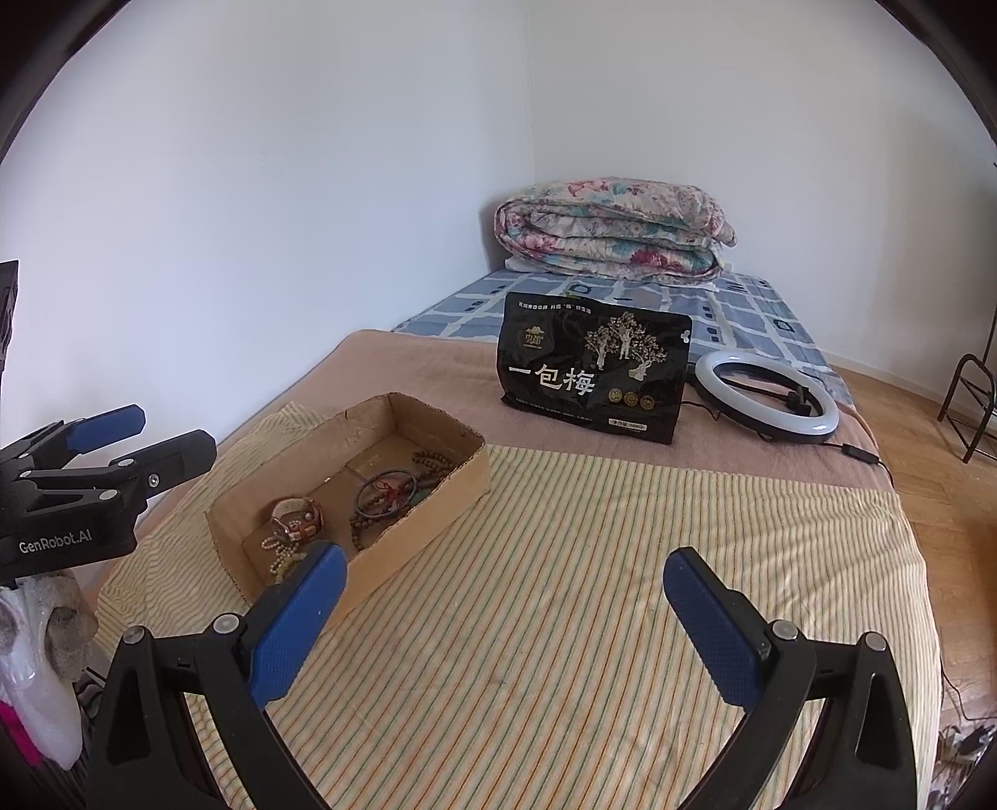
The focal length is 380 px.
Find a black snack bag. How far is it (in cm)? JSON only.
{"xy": [590, 364], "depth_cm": 45.1}
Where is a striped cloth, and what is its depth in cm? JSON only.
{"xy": [524, 668], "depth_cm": 24.3}
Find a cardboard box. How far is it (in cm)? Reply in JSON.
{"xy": [375, 437], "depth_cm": 45.3}
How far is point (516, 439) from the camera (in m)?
0.47
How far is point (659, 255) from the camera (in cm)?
100.2
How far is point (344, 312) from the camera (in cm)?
71.8
